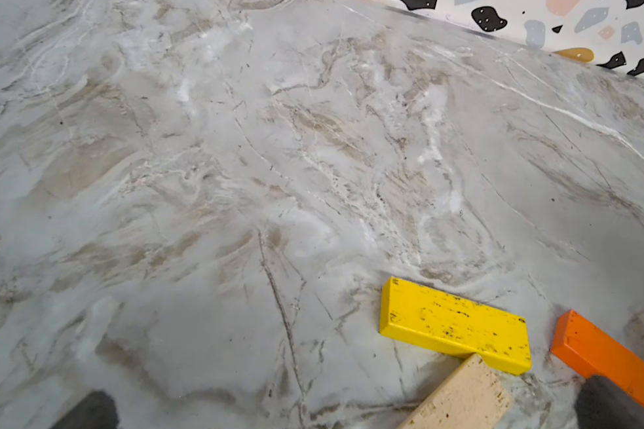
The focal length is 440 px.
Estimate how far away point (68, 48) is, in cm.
31.4
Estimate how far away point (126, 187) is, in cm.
26.2
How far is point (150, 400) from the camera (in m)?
0.20
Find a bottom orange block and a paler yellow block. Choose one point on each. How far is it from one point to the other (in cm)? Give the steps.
Bottom orange block: at (585, 348), depth ~ 27.3 cm
Paler yellow block: at (437, 320), depth ~ 25.5 cm
Difference in the image plane ~ 9.9 cm
Depth difference = 27.3 - 25.5 = 1.8 cm
Total distance = sqrt(difference in the image plane**2 + depth difference**2) = sqrt(9.9**2 + 1.8**2) = 10.1 cm
